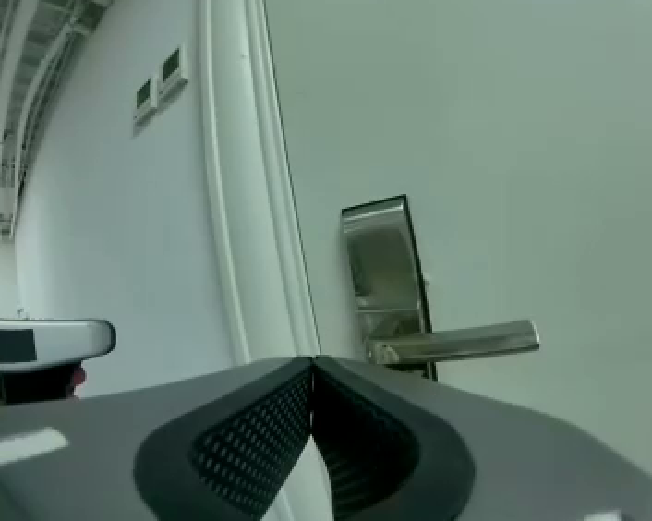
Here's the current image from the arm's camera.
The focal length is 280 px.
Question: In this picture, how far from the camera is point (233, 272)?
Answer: 13.4 inches

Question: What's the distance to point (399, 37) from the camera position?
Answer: 8.7 inches

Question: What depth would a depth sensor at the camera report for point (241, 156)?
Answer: 12.8 inches

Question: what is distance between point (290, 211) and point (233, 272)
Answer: 4.3 inches

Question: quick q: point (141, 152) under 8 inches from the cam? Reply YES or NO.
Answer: NO

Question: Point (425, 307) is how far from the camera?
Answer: 9.7 inches

